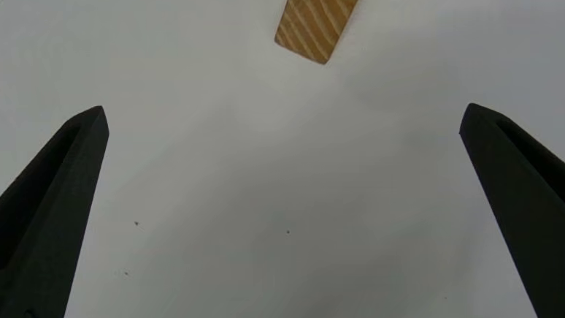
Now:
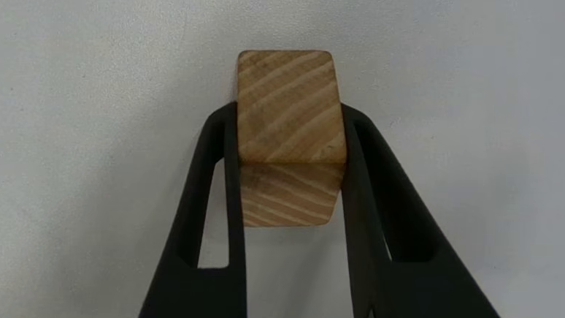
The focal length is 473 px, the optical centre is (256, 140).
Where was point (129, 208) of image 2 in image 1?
[195, 26]
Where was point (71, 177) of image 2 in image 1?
[164, 1]
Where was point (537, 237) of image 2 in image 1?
[466, 89]
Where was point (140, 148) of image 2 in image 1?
out of view
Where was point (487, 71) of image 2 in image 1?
out of view
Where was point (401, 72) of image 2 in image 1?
out of view
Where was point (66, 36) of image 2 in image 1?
out of view
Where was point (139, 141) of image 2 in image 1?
out of view
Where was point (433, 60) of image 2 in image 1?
out of view
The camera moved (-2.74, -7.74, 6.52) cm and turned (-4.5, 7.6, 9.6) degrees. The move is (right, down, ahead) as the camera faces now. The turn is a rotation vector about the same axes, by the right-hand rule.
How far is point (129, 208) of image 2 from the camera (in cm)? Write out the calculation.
In image 1: (195, 26)
Lens distortion: small
Corrected for the turn = (195, 26) rotated by (4.5, -7.6, -9.6) degrees = (105, 0)
Shift in y = 0 - 208 = -208 px
Pixels from centre = 0 - 140 = -140 px
Depth = (focal length × move down - pixels from centre × move ahead) / shift = (473 × (-7.74) - (-140) × 6.52) / (-208) = (-3661.02 - (-912.8)) / (-208) = -2748.22 / (-208) = 13.2 cm
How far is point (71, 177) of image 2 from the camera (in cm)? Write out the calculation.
In image 1: (164, 1)
Lens distortion: small
Corrected for the turn = (164, 1) rotated by (4.5, -7.6, -9.6) degrees = (67, -23)
Shift in y = -23 - 177 = -200 px
Pixels from centre = -23 - 140 = -163 px
Depth = (focal length × move down - pixels from centre × move ahead) / shift = (473 × (-7.74) - (-163) × 6.52) / (-200) = (-3661.02 - (-1062.76)) / (-200) = -2598.26 / (-200) = 13.0 cm
